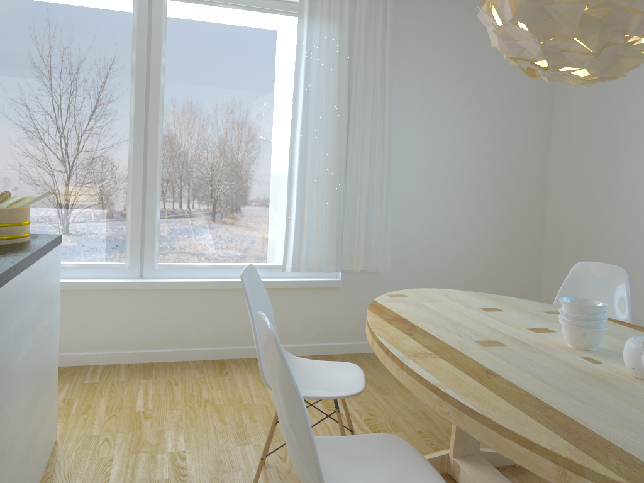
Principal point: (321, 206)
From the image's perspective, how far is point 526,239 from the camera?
4412 millimetres

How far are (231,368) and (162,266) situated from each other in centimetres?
82

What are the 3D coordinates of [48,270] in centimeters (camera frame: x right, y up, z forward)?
(-110, -25, 223)

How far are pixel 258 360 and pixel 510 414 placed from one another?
97cm

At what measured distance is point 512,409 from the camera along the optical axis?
52.5 inches

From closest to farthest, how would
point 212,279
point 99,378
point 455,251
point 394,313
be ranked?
point 394,313 → point 99,378 → point 212,279 → point 455,251

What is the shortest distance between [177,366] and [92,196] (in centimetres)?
122

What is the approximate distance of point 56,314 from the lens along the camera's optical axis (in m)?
2.46

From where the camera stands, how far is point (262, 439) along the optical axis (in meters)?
2.66

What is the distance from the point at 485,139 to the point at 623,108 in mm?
941

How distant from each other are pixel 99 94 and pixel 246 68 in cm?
97

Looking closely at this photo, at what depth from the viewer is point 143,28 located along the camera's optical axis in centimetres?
358

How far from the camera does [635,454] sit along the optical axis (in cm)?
114

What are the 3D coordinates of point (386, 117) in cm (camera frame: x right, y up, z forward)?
(46, 63, 394)

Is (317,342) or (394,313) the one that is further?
(317,342)

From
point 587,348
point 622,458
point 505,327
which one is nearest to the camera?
point 622,458

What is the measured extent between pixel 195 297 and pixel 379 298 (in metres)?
1.63

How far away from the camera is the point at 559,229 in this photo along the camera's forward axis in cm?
430

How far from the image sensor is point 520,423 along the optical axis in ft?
4.13

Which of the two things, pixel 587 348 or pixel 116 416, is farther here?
pixel 116 416

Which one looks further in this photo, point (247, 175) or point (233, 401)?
point (247, 175)

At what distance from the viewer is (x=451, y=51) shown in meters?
4.13

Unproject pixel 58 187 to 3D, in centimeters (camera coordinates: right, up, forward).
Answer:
(-167, 12, 353)
